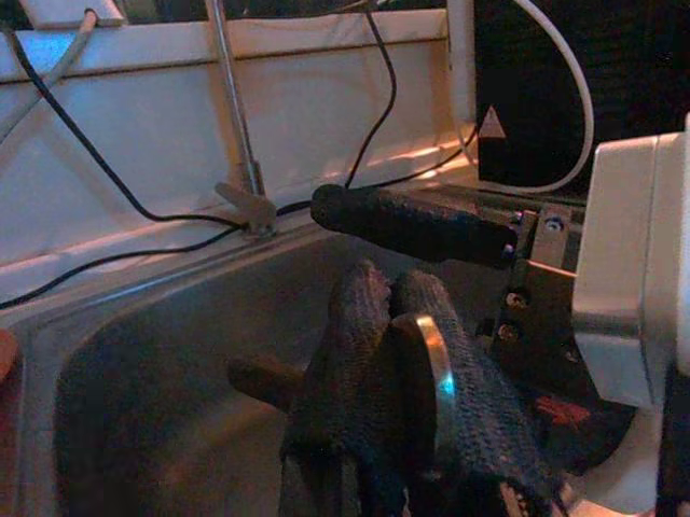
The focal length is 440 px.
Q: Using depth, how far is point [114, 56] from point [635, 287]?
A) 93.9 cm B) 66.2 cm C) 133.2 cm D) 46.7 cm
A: D
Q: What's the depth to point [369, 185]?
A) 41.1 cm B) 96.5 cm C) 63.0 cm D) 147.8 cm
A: C
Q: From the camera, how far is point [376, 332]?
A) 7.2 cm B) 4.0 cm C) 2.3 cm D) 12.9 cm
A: A
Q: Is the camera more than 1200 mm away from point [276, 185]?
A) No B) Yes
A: A
